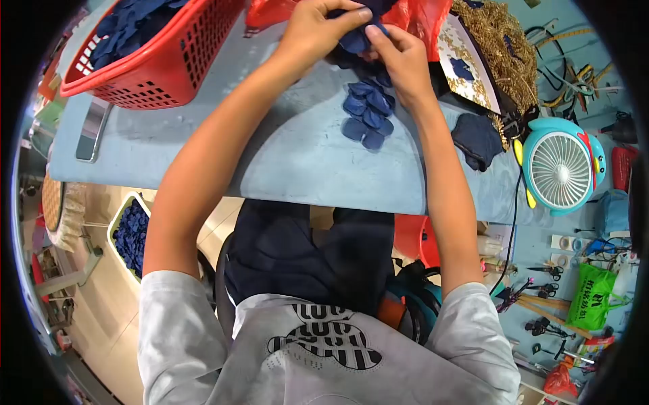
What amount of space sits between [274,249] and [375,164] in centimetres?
23.2

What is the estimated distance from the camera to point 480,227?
120.7cm

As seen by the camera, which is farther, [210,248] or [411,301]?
[210,248]

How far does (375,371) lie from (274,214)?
313 mm

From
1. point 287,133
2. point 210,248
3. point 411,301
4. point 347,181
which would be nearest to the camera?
point 287,133

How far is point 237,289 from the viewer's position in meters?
0.368

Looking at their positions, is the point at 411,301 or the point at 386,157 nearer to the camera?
the point at 386,157

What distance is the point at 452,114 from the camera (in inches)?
11.21

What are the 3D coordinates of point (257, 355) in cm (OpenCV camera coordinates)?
(-7.6, 15.9, 16.9)

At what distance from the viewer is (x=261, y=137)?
21.1 cm

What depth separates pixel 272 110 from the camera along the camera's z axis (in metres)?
0.211

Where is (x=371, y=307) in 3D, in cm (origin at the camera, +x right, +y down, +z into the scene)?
(9.0, 21.6, 40.0)

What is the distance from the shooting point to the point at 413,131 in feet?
0.868

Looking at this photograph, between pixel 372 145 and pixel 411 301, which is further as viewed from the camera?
pixel 411 301

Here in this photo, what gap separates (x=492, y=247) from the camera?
104.8cm

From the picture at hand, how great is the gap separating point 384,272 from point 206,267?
1.376ft

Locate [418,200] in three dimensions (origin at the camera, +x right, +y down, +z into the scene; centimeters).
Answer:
(12.6, -0.9, 27.2)

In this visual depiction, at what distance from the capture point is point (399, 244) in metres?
1.083

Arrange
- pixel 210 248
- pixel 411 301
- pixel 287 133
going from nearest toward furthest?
1. pixel 287 133
2. pixel 411 301
3. pixel 210 248

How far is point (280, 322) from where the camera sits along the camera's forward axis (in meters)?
0.242

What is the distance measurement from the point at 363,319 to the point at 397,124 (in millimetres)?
272

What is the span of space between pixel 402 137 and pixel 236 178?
21.5 cm

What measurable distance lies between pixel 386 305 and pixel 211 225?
83.2 centimetres
